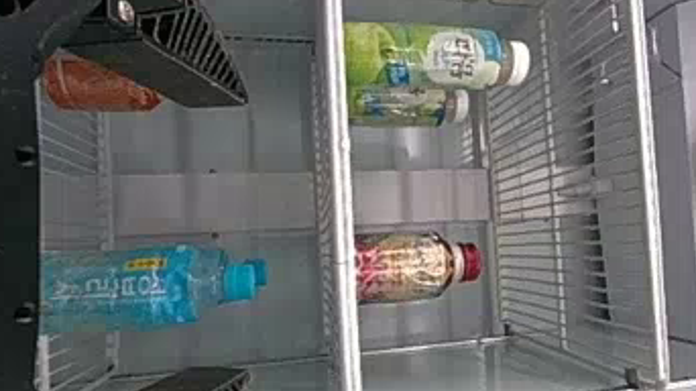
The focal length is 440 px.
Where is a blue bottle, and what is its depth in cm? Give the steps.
Pixel: (141, 290)
Opposite edges: (150, 249), (155, 326)
Size in the image = sqrt((155 - 150)^2 + (326 - 249)^2) = 77 px
Real size ≈ 6.0 cm
Distance = focal length * real size / size in the image = 440 * 6.0 / 77 = 34.3 cm
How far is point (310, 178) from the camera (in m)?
0.661
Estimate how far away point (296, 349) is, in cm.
66.9
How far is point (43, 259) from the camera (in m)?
0.329
